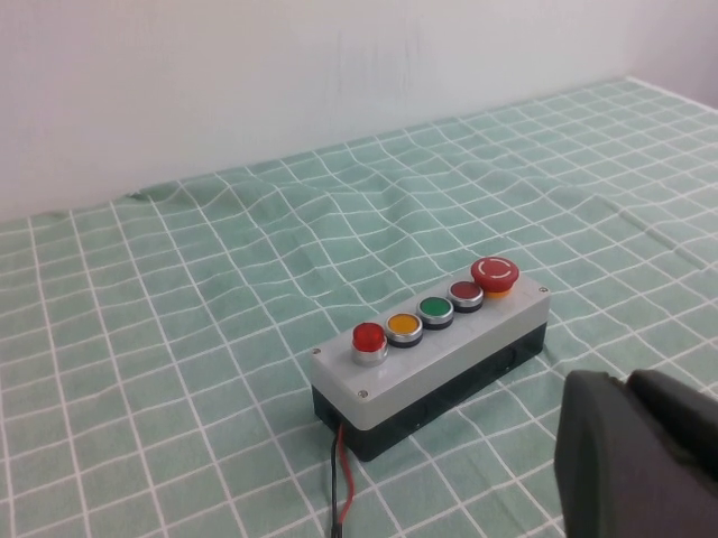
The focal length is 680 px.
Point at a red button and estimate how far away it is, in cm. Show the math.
Location: (495, 274)
Opposite edges: (471, 275), (518, 275)
Span in pixels = 518 − 471 = 47 px
Real span ≈ 3.8 cm
Depth = focal length × real span / span in pixels = 680 × 3.8 / 47 = 55.0 cm
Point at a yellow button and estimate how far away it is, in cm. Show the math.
Location: (402, 324)
Opposite edges: (388, 323), (417, 323)
Span in pixels = 417 − 388 = 29 px
Real span ≈ 2.2 cm
Depth = focal length × real span / span in pixels = 680 × 2.2 / 29 = 51.6 cm
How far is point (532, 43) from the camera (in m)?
0.99
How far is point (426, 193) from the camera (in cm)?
82.5
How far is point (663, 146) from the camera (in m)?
0.89
